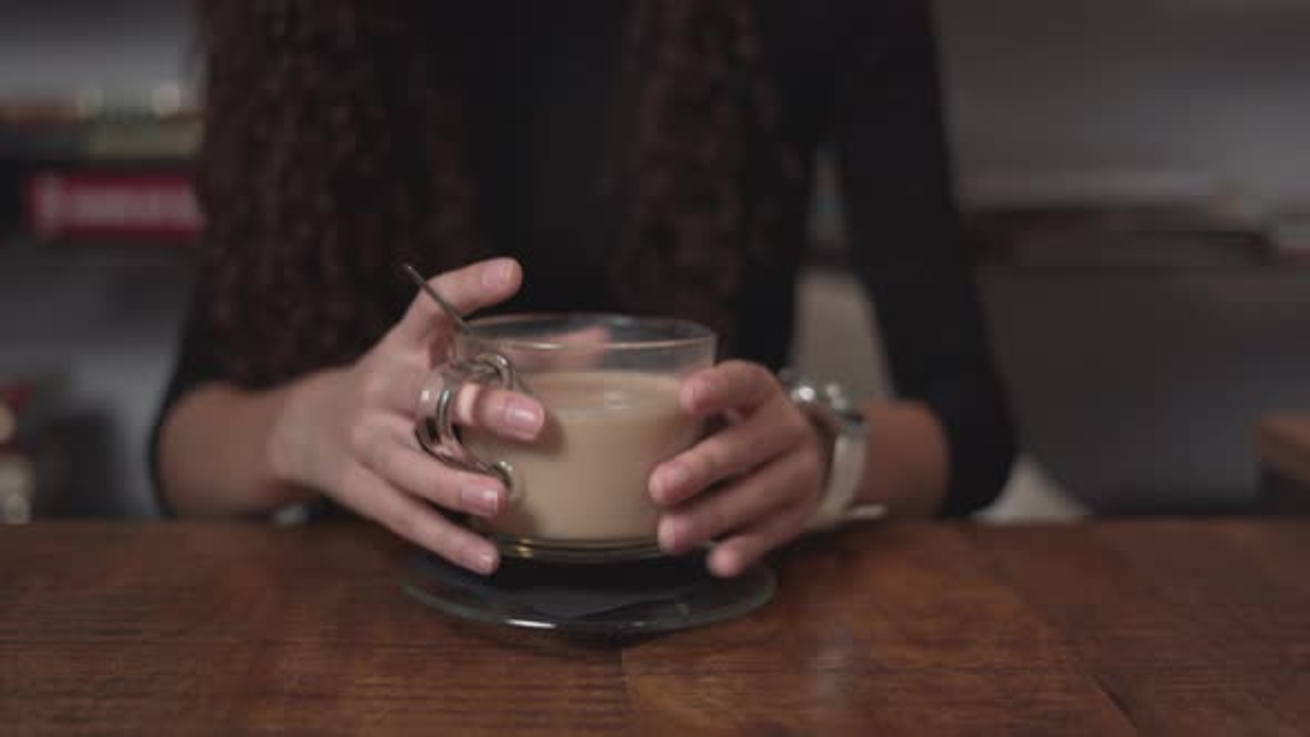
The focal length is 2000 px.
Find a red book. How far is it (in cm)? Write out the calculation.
Pixel: (112, 205)
Edge pixels: (27, 203), (198, 209)
Size in pixels = √((198 - 27)² + (209 - 203)²) = 171 px
True size ≈ 15.6 cm
Distance = focal length × true size / size in pixels = 2000 × 15.6 / 171 = 182.5 cm
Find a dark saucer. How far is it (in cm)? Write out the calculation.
Pixel: (591, 593)
Edge pixels: (405, 589), (769, 598)
Size in pixels = √((769 - 405)² + (598 - 589)²) = 364 px
True size ≈ 14.1 cm
Distance = focal length × true size / size in pixels = 2000 × 14.1 / 364 = 77.5 cm
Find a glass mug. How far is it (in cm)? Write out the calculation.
Pixel: (578, 429)
Edge pixels: (469, 525), (684, 320)
Size in pixels = √((684 - 469)² + (525 - 320)²) = 297 px
True size ≈ 11.4 cm
Distance = focal length × true size / size in pixels = 2000 × 11.4 / 297 = 76.8 cm
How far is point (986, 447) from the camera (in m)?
1.10
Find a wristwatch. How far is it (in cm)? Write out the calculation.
Pixel: (844, 449)
Edge pixels: (818, 382), (851, 518)
Size in pixels = √((851 - 818)² + (518 - 382)²) = 140 px
True size ≈ 6.3 cm
Distance = focal length × true size / size in pixels = 2000 × 6.3 / 140 = 90.0 cm
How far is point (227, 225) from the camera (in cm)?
109.8
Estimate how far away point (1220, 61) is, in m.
1.97
